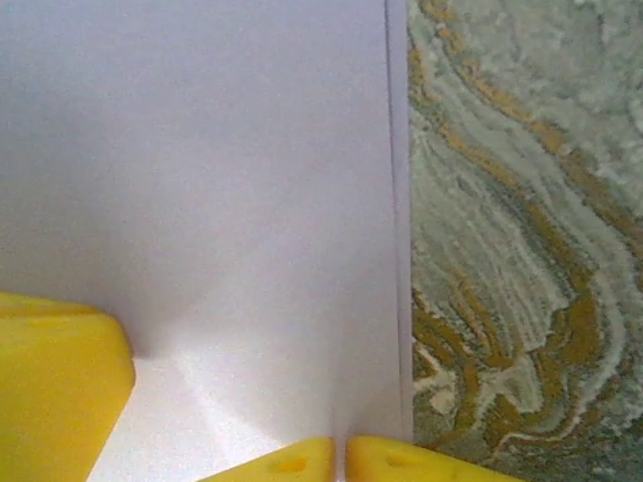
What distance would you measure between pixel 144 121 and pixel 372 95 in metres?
0.04

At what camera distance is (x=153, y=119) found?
0.270 feet

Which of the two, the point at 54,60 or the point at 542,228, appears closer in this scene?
the point at 542,228

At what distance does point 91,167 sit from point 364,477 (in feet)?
0.22

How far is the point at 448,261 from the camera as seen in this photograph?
2.73 inches

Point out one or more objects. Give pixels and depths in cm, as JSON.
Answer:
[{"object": "sheet", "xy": [169, 137], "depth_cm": 8.2}]

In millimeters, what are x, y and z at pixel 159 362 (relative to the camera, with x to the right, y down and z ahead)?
(-31, 24, 103)

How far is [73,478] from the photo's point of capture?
84 millimetres

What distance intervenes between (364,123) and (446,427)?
1.84 inches

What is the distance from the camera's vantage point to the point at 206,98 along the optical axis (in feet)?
0.25

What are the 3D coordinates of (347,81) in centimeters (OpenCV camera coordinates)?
(0.3, -2.0, 6.6)

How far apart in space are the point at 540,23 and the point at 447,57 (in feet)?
0.03

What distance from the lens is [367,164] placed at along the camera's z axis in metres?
0.07

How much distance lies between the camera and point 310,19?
6.5cm

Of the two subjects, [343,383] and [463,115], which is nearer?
[463,115]

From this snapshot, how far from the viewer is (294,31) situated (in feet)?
0.22

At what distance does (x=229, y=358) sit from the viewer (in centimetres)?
9.3
